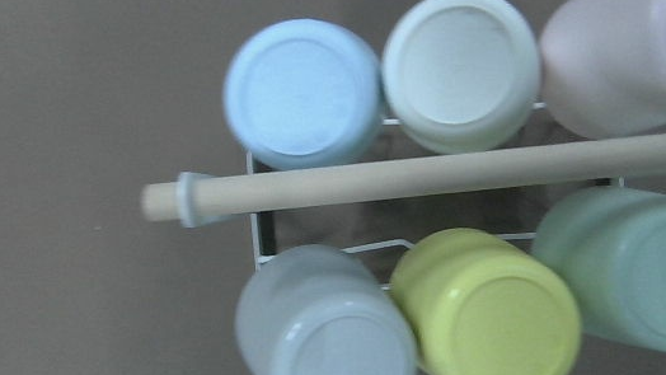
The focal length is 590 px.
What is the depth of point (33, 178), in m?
0.368
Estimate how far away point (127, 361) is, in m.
0.371
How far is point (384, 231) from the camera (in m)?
0.371
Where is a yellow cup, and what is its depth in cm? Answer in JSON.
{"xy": [474, 298], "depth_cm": 20.5}
